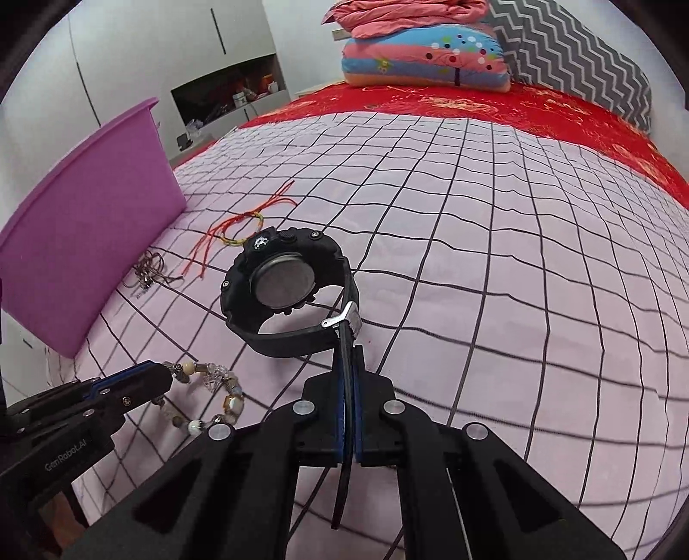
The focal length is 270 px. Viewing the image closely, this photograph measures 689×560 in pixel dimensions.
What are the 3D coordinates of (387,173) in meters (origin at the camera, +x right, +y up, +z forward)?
(0.047, 0.139, 0.280)

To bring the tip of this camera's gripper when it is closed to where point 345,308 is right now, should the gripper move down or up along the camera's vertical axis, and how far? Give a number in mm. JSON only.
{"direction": "up", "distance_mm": 31}

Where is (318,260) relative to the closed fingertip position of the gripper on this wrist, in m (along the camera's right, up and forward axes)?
(-0.015, 0.053, 0.002)

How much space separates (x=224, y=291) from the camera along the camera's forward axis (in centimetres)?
12.5

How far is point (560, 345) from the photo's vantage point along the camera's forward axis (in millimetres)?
123

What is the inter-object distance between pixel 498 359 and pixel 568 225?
16.7 centimetres

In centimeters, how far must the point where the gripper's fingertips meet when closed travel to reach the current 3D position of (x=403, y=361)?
3.5

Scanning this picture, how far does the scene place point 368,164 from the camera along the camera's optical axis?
30.1 cm

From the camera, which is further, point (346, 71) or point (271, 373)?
point (346, 71)

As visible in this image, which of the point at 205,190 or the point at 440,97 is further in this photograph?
the point at 440,97

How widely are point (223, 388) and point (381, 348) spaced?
106 millimetres

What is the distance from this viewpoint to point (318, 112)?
0.591m

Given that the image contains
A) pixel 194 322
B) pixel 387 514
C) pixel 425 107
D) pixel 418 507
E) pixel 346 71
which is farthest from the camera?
pixel 346 71

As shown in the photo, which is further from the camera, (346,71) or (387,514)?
(346,71)

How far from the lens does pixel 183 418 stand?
14.1 cm

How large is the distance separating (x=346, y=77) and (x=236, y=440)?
1.178m

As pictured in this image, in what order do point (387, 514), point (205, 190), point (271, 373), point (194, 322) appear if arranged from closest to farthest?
point (387, 514)
point (271, 373)
point (194, 322)
point (205, 190)

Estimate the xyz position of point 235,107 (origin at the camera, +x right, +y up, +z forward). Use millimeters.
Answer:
(-905, 1516, 1621)

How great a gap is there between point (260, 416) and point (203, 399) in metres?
0.048

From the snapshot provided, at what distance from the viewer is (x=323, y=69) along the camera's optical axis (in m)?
1.525

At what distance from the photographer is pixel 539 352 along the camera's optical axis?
0.126m

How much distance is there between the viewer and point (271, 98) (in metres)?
1.694

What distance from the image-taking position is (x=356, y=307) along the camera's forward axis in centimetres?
11.3

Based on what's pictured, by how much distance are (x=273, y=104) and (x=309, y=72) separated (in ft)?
1.381

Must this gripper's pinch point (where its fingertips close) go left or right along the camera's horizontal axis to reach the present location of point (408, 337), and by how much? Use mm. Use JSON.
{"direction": "right", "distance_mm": 35}

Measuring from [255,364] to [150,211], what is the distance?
0.952 feet

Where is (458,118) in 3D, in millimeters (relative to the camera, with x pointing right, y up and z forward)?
(226, 355, 412)
